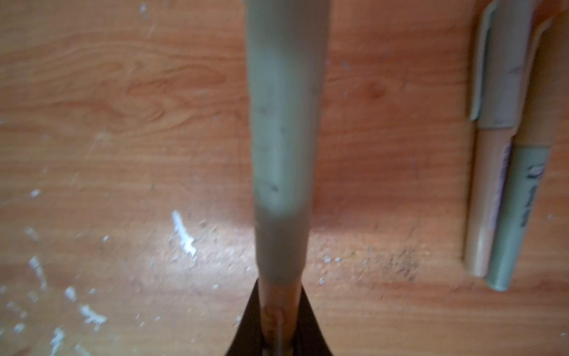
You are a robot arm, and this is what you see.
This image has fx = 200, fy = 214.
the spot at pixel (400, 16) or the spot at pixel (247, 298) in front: the spot at pixel (400, 16)
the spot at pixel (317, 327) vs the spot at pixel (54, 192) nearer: the spot at pixel (317, 327)
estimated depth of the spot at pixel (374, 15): 99 millimetres
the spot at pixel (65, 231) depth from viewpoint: 126 millimetres
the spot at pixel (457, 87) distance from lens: 105 millimetres
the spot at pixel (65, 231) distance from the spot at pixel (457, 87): 243 millimetres
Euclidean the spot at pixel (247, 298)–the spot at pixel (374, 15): 170 millimetres
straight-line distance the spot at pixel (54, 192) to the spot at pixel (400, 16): 215 millimetres
